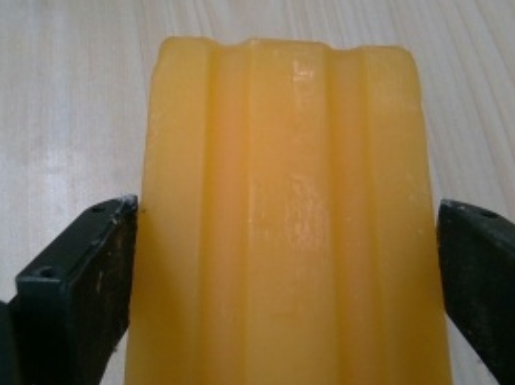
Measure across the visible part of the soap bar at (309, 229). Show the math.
Physical size ≈ 6.6 cm
Edge pixels: (138, 229), (433, 229)
Size in pixels = 433 - 138 = 295 px
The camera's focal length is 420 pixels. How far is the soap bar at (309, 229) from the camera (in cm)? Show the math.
Distance from the camera = focal length * physical size / size in pixels = 420 * 6.6 / 295 = 9.4 cm
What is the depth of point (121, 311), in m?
0.085
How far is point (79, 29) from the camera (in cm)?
20.9
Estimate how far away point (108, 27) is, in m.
0.210
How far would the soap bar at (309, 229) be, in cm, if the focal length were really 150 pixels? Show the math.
Distance from the camera = focal length * physical size / size in pixels = 150 * 6.6 / 295 = 3.4 cm
